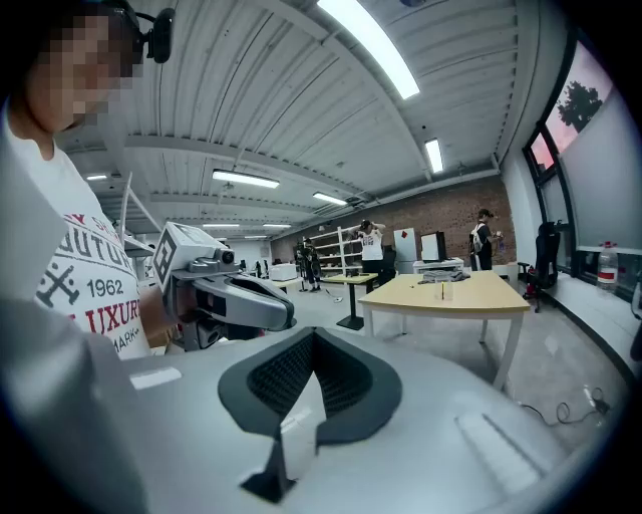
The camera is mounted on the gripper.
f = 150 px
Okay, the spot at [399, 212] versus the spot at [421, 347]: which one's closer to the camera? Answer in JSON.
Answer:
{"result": "spot at [421, 347]"}
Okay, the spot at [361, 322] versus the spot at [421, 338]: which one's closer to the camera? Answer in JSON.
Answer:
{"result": "spot at [421, 338]"}
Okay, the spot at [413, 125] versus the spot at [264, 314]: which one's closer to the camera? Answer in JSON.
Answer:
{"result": "spot at [264, 314]"}
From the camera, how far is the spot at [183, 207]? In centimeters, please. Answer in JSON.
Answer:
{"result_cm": 350}
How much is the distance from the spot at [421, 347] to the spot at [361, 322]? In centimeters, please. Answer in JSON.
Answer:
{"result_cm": 99}
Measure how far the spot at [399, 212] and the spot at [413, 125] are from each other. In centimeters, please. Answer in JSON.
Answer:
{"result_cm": 289}
